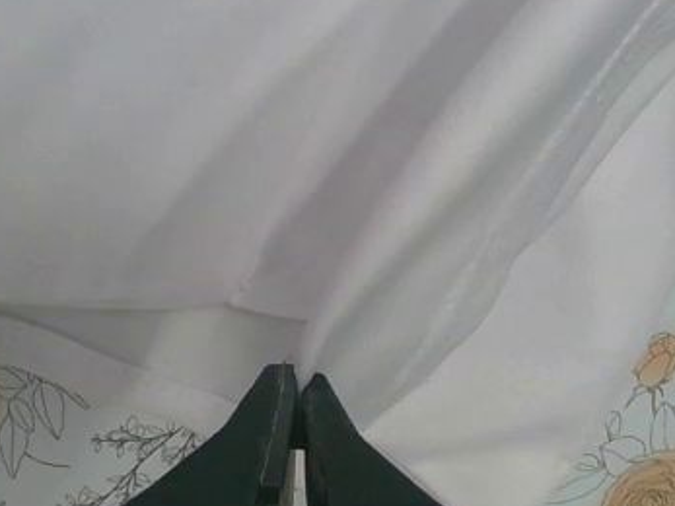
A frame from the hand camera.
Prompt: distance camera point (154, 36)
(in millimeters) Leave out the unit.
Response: 182

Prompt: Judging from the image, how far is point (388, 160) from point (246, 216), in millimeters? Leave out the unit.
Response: 40

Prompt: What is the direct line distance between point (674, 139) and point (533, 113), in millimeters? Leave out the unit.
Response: 67

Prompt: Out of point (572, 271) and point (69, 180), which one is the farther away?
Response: point (572, 271)

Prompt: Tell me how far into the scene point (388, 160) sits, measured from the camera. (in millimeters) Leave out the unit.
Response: 205

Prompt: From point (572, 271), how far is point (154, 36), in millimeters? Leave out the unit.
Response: 128

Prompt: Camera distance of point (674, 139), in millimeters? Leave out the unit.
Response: 217

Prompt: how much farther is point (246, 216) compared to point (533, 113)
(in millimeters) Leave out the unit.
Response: 28

